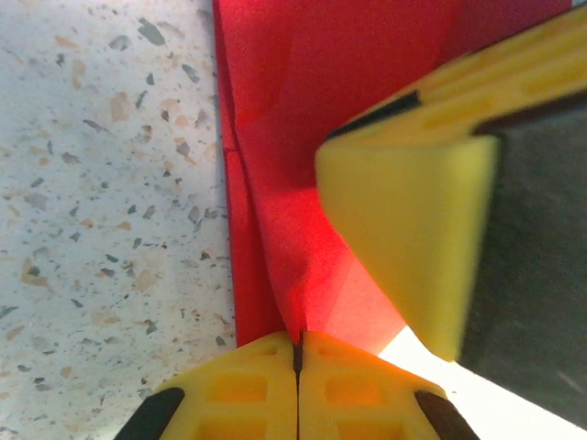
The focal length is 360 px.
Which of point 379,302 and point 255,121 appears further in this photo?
point 379,302

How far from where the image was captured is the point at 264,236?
0.082m

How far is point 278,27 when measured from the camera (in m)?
0.072

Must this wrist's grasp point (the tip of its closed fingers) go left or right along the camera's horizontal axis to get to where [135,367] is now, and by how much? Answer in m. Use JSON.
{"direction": "left", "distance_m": 0.038}

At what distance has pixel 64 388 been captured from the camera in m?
0.077

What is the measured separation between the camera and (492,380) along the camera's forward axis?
0.165 feet

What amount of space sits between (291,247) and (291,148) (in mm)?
23

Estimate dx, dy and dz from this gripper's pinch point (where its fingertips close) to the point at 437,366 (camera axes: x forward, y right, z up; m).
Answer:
(0.025, 0.047, -0.015)

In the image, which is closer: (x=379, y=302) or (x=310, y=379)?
(x=310, y=379)

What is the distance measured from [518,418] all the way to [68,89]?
0.616 ft

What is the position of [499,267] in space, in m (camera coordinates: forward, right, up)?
(0.041, 0.024, -0.006)

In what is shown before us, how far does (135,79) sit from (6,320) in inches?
2.11

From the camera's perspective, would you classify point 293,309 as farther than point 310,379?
Yes

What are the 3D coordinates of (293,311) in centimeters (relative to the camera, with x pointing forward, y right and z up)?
(8.8, 0.0, -2.3)

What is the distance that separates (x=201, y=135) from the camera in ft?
0.242

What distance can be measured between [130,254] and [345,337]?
6.2 cm

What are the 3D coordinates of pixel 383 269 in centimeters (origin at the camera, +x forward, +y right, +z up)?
(5.8, 1.5, -0.8)

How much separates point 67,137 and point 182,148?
0.021m

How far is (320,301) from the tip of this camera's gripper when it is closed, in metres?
0.014

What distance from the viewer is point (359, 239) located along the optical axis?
0.064 meters

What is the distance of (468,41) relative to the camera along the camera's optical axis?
0.087 m

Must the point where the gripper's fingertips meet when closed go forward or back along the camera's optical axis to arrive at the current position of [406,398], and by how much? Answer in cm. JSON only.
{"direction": "back", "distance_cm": 3.4}

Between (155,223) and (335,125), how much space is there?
46mm

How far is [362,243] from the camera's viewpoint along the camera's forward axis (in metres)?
0.063

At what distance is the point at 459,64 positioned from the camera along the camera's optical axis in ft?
0.241
